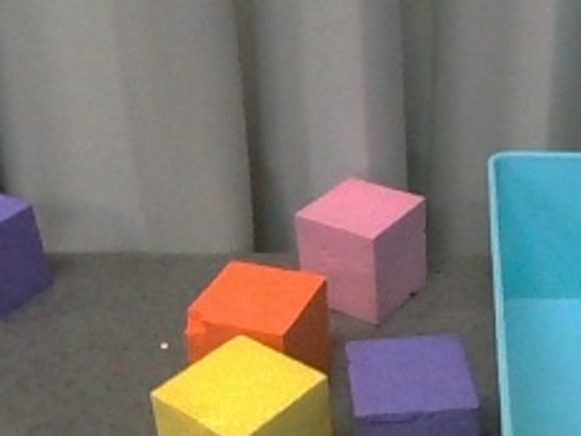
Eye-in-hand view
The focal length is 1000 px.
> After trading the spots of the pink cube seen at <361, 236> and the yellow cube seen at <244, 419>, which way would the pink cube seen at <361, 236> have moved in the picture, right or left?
left
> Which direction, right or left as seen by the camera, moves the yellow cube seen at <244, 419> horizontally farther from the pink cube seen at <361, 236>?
left
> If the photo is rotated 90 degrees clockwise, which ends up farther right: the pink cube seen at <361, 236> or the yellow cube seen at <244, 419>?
the pink cube
